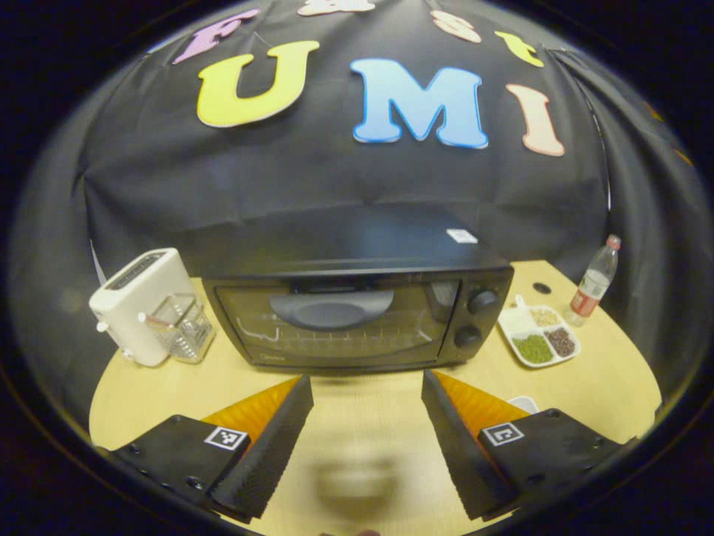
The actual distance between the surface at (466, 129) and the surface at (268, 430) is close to 75.6 cm.
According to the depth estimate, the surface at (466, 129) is 50.6 cm from the camera.
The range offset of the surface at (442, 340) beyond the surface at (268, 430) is 17.8 cm.
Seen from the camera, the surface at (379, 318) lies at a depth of 22.5 cm.
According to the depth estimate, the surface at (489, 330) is 24.1 cm from the camera.
